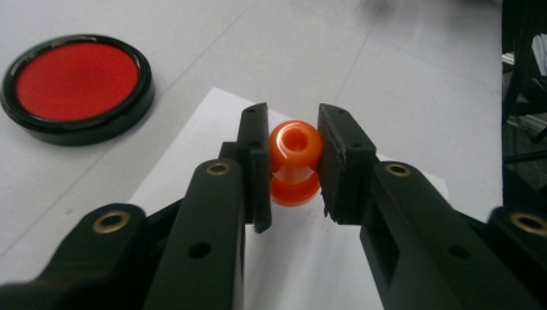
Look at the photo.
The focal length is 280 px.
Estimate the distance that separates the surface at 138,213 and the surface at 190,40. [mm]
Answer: 156 millimetres.
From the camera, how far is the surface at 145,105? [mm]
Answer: 149 millimetres.
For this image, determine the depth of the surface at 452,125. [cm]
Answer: 18.3 centimetres.
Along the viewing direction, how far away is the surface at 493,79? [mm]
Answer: 215 millimetres.
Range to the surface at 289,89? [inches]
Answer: 7.0 inches.
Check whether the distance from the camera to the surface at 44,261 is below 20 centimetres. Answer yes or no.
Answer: Yes.
